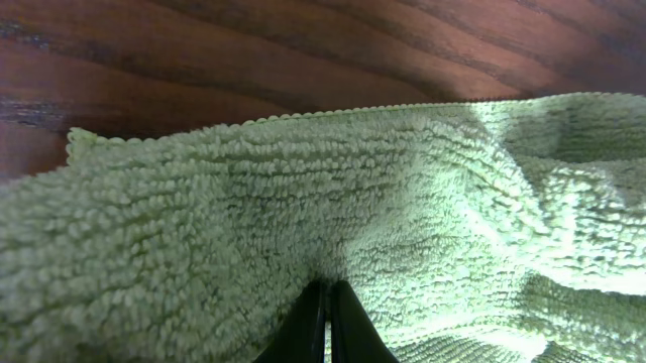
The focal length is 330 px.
What depth would a depth sensor at the camera report for the surface at (294,291)? Use cm. Leave out the unit.
8.9

What's the depth to the surface at (412,137)? Use cm. Leave out the unit.
9.8

In this picture, how far from the camera is the surface at (213,139)? Use cm. Leave out the unit.
7.5

Tell me the distance from the camera to the surface at (26,34). Use cm. Leave out the unit.
6.1

I'm checking: the surface at (394,56) further than 7.6cm from the camera? Return a boolean.
true

How far apart, point to point, are the surface at (213,139) and the surface at (555,134)? Use cm. Leave out the unit.
13.1

